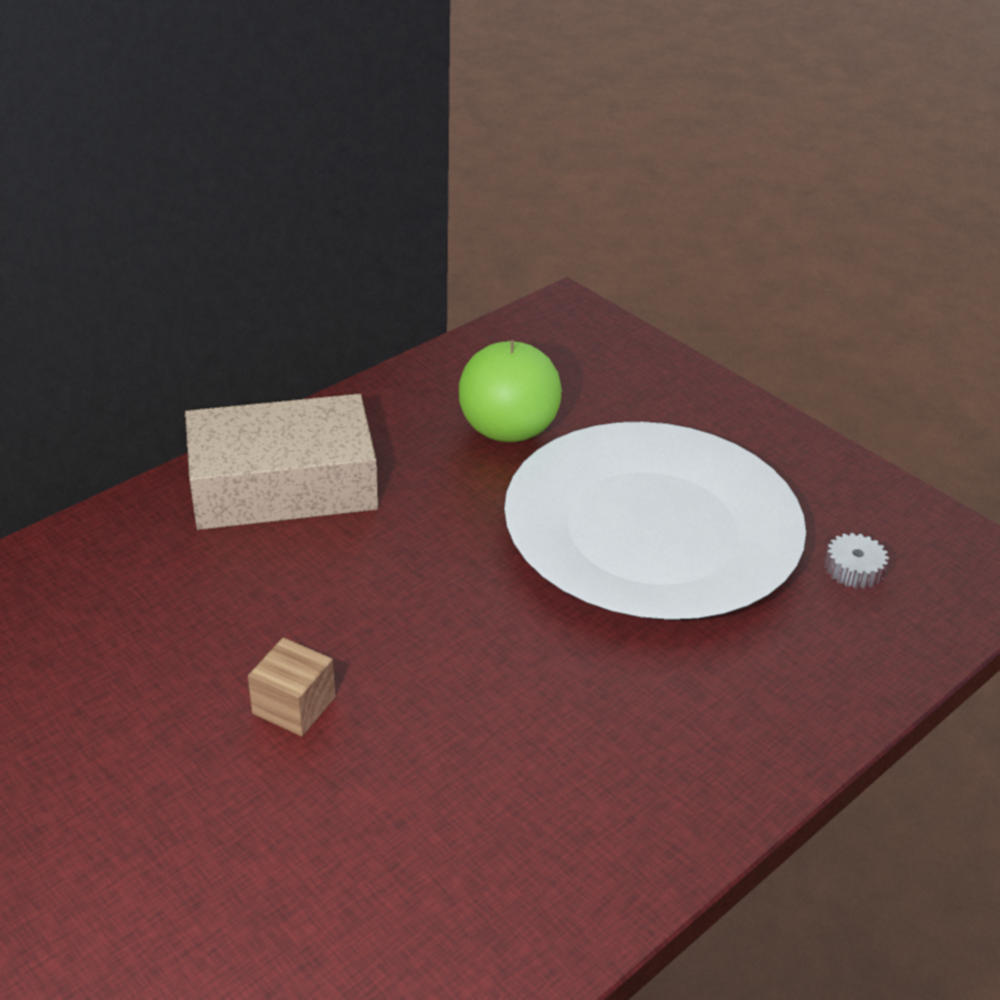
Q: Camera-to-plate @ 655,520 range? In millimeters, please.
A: 993 millimeters.
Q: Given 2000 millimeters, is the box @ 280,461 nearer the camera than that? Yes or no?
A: Yes.
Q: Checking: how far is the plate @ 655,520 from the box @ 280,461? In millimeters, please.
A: 272 millimeters.
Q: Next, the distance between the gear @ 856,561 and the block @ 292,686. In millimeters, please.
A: 400 millimeters.
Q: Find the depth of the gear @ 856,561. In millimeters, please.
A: 950 millimeters.
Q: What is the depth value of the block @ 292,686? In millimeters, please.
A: 816 millimeters.
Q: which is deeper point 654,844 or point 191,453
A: Point 191,453.
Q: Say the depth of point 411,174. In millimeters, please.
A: 1311 millimeters.
